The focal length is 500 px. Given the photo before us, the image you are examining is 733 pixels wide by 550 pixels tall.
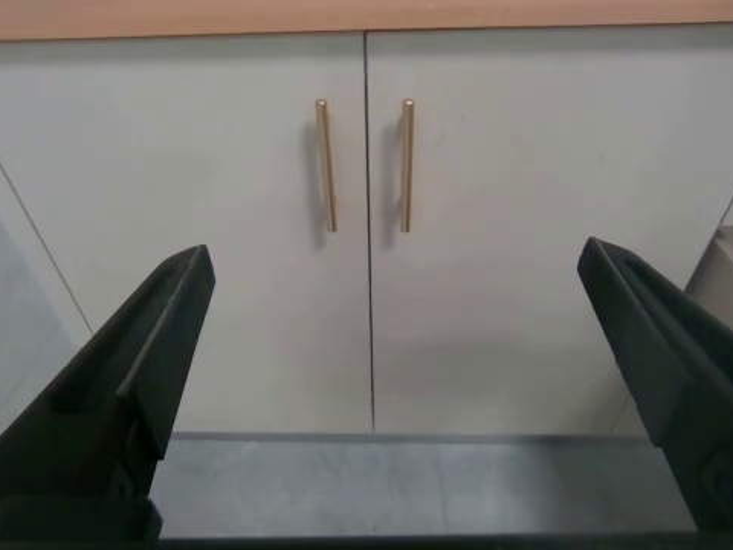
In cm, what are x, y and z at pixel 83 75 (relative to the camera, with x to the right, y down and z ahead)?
(-25.3, -17.8, 44.2)

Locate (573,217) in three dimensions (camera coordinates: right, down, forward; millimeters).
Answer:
(227, -63, 552)

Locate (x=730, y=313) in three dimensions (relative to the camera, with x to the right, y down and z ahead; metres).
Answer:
(0.425, 0.045, 0.582)

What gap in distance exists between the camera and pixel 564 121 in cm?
47.5

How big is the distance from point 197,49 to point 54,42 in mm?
123

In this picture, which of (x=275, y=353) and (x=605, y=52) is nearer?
(x=605, y=52)

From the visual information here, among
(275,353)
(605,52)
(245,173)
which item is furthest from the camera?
(275,353)

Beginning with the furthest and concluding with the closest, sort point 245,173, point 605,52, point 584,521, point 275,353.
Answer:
point 584,521 > point 275,353 > point 245,173 > point 605,52

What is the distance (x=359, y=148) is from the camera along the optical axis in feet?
1.61

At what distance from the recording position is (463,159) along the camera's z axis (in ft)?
1.65

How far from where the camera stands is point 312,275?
601 mm

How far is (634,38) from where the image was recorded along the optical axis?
423 mm

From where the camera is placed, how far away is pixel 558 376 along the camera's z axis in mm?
738

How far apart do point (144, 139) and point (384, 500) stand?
26.46 inches

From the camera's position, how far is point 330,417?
0.80 m

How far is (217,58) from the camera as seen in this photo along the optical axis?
0.43 metres

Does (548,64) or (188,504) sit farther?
(188,504)

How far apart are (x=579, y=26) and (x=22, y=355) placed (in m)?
0.68

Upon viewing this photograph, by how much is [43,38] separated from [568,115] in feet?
1.54

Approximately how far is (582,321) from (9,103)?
684 millimetres

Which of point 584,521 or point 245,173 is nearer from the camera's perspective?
point 245,173

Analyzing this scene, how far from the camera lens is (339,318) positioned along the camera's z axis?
0.65m

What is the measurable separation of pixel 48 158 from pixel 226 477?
60.5 cm
